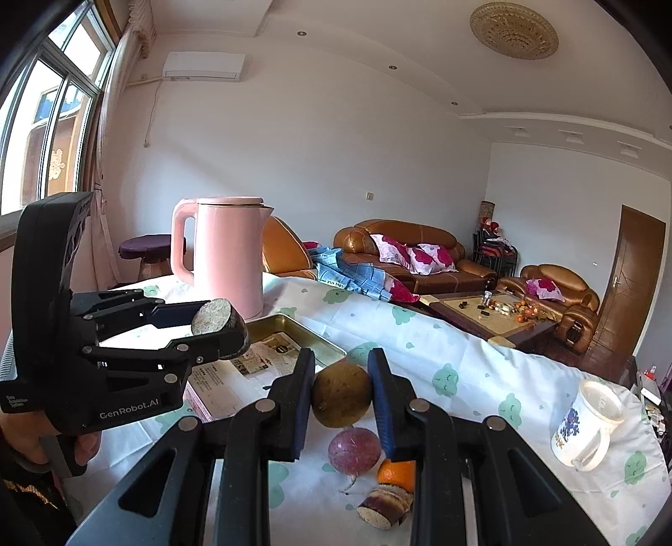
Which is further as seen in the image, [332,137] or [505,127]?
[505,127]

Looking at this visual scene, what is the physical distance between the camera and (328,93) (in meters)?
2.246

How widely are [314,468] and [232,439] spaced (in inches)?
7.86

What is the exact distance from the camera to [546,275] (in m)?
2.765

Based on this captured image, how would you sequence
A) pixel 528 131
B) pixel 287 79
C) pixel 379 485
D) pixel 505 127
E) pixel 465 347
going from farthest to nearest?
1. pixel 505 127
2. pixel 528 131
3. pixel 287 79
4. pixel 465 347
5. pixel 379 485

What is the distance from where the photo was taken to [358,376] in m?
0.102

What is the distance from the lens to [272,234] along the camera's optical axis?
144.1cm

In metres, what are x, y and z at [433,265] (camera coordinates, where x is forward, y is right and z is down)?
(2.734, 1.046, -0.269)

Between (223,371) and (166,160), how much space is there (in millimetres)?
2446

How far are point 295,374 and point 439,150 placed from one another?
4.010 metres

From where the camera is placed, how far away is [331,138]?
97.32 inches

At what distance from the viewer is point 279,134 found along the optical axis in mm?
2220

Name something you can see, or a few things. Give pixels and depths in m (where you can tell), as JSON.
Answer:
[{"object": "purple fruit", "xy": [355, 451], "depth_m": 0.191}, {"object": "round brown-green fruit", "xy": [341, 395], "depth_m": 0.096}, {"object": "tin", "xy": [293, 325], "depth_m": 0.409}, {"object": "white mug", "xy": [588, 423]}]

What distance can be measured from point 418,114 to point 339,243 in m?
2.192

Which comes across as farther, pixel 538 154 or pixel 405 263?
pixel 538 154

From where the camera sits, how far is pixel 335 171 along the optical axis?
103.71 inches

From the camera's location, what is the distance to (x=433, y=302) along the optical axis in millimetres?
1688

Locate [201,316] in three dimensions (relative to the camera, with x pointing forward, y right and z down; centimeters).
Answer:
(17.1, -10.2, 2.0)
